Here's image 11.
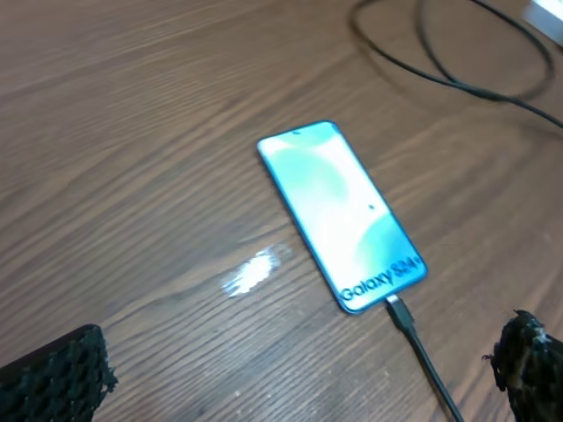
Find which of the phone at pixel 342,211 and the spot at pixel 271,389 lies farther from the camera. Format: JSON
{"result": "phone at pixel 342,211"}
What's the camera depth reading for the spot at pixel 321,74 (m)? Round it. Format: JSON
{"result_m": 0.38}
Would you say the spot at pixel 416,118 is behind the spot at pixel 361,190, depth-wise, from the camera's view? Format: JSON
{"result": true}
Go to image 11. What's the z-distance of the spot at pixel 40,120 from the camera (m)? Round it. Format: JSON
{"result_m": 0.31}
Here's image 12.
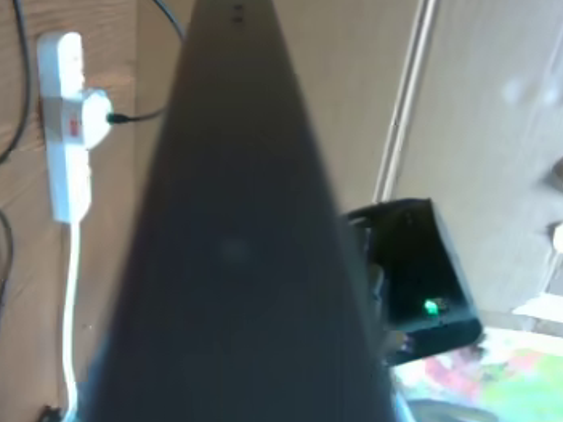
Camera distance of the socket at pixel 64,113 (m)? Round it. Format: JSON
{"result_m": 0.49}
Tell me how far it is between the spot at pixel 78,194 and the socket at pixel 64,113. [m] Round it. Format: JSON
{"result_m": 0.11}
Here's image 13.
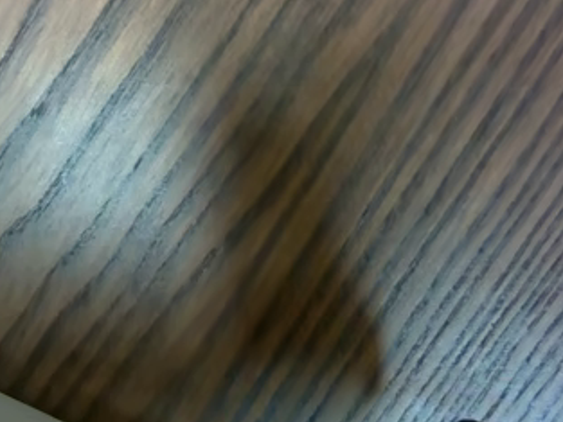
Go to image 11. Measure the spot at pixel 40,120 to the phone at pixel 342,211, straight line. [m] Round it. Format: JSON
{"result_m": 0.25}
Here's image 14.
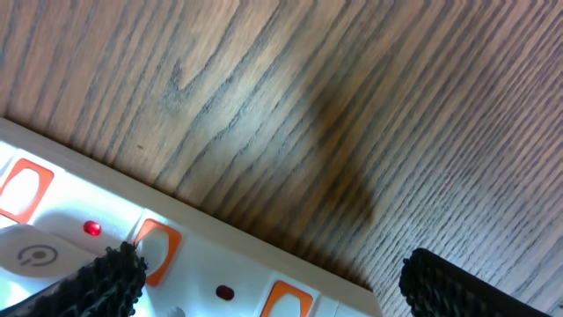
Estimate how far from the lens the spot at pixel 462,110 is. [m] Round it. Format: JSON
{"result_m": 0.11}
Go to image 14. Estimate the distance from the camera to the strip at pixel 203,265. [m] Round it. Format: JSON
{"result_m": 0.11}
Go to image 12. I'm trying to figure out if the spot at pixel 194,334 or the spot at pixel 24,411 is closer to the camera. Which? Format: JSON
{"result": "spot at pixel 194,334"}
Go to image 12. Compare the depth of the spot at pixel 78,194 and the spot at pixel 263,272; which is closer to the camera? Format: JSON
{"result": "spot at pixel 263,272"}
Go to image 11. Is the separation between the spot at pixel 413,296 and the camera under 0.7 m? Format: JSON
{"result": true}
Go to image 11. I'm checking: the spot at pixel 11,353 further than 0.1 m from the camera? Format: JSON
{"result": true}
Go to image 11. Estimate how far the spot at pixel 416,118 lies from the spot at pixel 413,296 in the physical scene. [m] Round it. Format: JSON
{"result_m": 0.18}
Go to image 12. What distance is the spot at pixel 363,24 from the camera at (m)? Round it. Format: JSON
{"result_m": 0.82}
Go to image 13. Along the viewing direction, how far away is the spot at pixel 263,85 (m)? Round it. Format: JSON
{"result_m": 0.11}
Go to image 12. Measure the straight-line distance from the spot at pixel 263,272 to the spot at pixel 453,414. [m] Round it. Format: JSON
{"result_m": 1.21}
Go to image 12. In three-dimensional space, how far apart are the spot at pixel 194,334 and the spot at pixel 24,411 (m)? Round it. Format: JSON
{"result_m": 0.59}
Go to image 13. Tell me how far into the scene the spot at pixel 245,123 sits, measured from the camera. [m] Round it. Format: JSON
{"result_m": 0.11}
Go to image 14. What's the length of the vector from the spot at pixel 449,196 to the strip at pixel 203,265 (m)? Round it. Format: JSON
{"result_m": 0.10}
